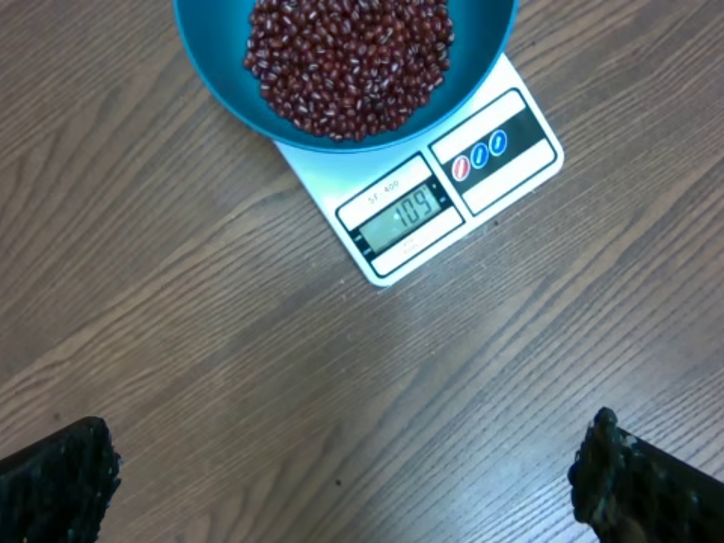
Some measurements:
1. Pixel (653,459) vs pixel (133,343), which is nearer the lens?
Pixel (653,459).
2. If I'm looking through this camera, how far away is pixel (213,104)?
0.338 m.
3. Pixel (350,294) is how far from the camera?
0.341 m.
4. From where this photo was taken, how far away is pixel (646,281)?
0.338 m.
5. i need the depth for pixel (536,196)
0.337 m.
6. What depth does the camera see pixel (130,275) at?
0.343 m.
